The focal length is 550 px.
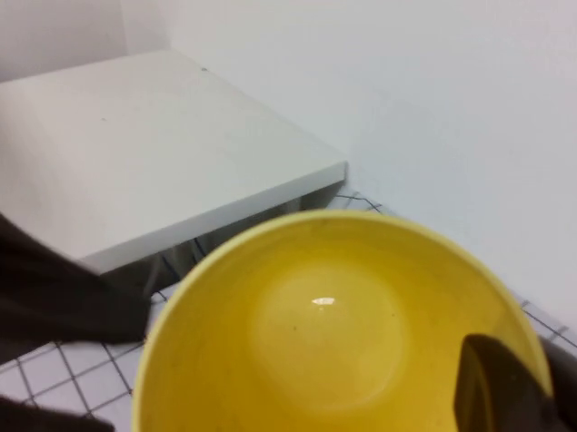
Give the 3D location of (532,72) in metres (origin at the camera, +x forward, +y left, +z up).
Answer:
(0.442, -0.193, 0.114)

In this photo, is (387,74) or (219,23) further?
(219,23)

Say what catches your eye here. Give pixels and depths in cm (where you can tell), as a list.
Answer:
- grey box (163, 162): 64.9 cm
- cup (307, 343)

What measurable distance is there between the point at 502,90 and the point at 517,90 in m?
0.01

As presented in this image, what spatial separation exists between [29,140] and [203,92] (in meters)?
0.24

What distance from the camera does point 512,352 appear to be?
0.339 feet

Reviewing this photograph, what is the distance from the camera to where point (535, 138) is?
0.46m

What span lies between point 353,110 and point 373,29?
97 mm

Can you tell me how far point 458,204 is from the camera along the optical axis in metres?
0.56

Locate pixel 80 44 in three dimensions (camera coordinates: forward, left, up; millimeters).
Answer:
(1027, 386, 319)

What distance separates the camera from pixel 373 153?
0.63m

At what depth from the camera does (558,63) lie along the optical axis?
42.3cm

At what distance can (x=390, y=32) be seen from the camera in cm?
53.9

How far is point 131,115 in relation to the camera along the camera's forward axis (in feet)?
2.43

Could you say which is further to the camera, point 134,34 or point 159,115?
point 134,34

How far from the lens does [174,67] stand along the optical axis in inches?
34.12

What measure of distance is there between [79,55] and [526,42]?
85.1cm

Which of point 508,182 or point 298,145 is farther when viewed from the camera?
point 298,145
